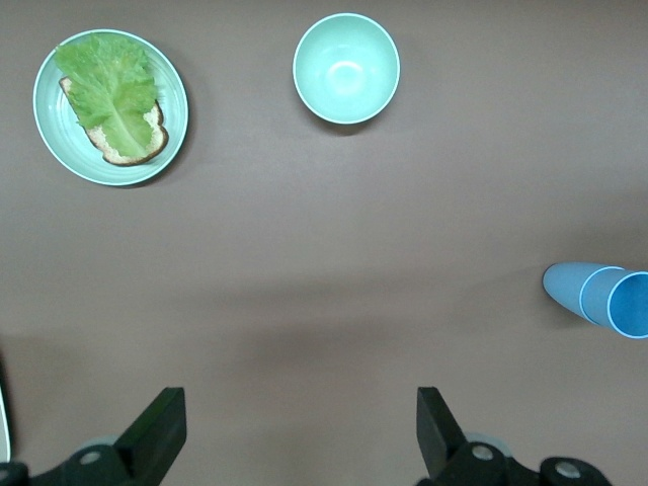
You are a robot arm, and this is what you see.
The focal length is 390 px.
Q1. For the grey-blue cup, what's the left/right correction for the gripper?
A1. To line the gripper up with the grey-blue cup, it needs to move 13 inches right.

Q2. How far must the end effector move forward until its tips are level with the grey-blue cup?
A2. Counting only the direction the gripper points, the grey-blue cup is ahead of the jaw tips by 11 inches.

